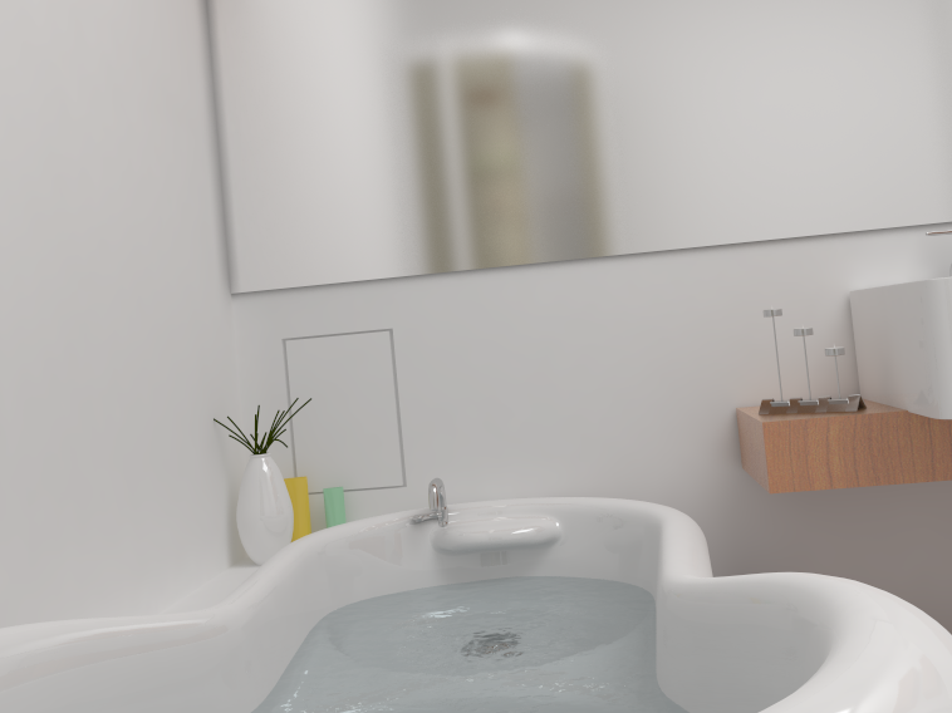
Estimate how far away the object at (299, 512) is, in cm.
233.6
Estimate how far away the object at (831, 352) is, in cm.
204.2
